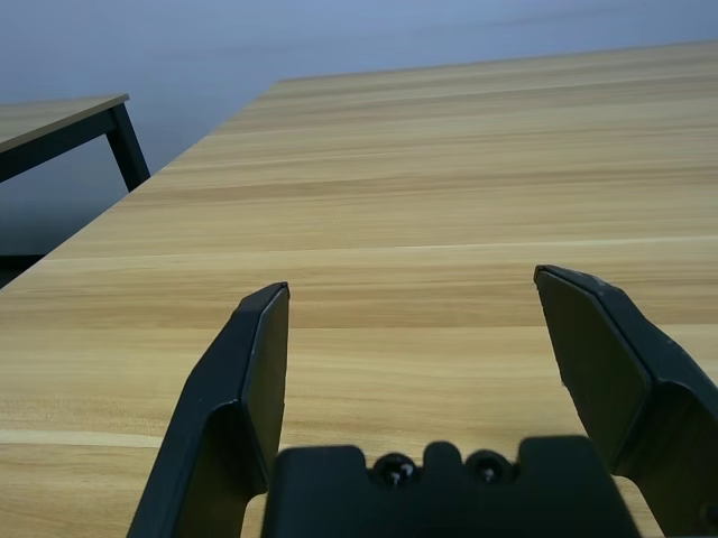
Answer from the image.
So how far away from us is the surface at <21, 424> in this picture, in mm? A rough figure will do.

211

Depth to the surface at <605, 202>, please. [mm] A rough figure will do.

331

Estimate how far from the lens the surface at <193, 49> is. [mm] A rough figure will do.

1008

